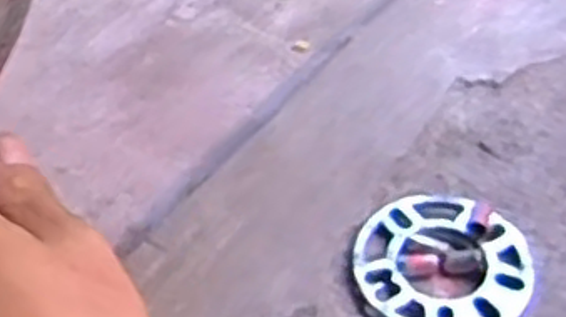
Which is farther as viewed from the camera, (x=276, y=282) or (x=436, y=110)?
(x=436, y=110)

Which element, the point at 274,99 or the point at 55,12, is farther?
the point at 55,12

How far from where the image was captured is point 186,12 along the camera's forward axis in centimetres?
130.8

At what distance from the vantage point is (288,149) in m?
1.023

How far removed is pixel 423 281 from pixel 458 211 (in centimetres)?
8.4

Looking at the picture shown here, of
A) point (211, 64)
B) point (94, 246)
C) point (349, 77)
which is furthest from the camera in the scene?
point (211, 64)

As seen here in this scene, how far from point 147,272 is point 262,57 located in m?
0.432

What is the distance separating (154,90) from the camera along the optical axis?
1.217 metres

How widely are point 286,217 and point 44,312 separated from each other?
28.31 inches

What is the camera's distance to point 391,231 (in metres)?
0.929

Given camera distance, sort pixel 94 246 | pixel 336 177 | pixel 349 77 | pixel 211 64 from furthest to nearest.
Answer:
pixel 211 64 → pixel 349 77 → pixel 336 177 → pixel 94 246

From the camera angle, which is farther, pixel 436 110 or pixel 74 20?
pixel 74 20

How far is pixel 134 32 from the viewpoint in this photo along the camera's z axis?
51.12 inches

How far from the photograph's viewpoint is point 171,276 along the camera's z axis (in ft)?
2.942

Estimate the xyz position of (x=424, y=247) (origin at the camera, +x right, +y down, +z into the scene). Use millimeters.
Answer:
(127, 80, 916)

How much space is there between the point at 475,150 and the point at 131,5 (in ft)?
1.783

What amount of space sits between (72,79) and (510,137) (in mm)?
545

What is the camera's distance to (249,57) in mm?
1253

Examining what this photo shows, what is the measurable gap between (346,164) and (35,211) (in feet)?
2.436

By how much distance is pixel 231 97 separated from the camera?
1204 mm

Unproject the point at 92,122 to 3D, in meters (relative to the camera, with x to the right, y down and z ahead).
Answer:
(-0.230, -0.043, 1.169)

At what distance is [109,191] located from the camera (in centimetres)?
108.8

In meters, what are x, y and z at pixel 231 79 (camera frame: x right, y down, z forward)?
(-0.065, -0.100, 1.228)
